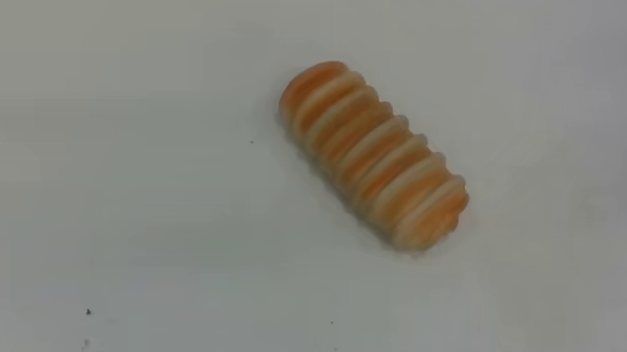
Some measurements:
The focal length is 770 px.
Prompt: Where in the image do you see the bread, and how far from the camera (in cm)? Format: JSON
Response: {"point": [375, 155], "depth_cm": 49.0}

